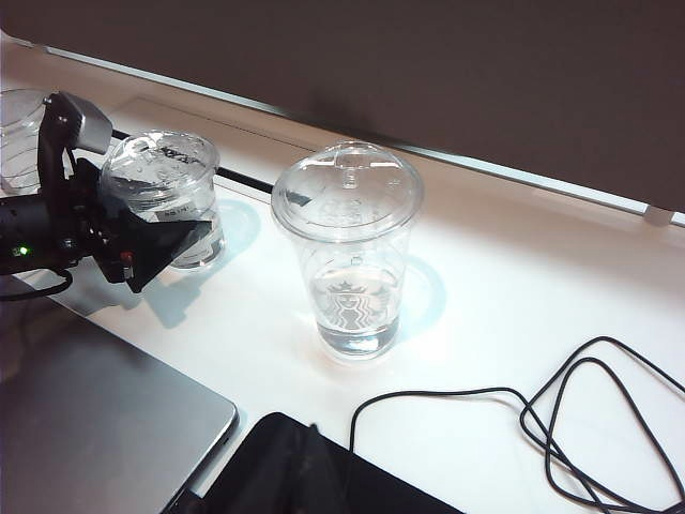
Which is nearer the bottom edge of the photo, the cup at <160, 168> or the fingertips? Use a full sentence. The fingertips are nearer the bottom of the photo than the cup at <160, 168>.
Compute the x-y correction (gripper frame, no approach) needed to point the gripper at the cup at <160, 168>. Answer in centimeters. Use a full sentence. To center the cup at <160, 168> on the tool axis, the gripper moves 15 cm to the left and 7 cm down.
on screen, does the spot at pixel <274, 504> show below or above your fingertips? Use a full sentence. In the frame, the spot at pixel <274, 504> is below the fingertips.
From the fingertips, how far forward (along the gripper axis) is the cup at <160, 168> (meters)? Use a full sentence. The gripper's remaining advance to be level with the cup at <160, 168> is 0.31 m.
